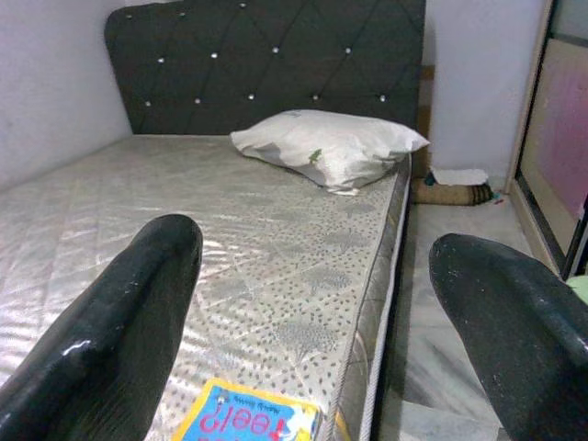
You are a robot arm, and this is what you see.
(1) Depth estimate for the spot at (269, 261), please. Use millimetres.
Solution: 752 mm
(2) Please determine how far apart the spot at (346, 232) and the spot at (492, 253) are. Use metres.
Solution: 0.754 m
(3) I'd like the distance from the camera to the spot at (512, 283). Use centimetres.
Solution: 7.2 cm
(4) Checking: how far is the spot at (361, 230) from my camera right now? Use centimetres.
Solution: 83.6 cm
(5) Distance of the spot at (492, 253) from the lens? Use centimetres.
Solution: 8.1 cm
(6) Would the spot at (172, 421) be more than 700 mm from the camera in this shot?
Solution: no
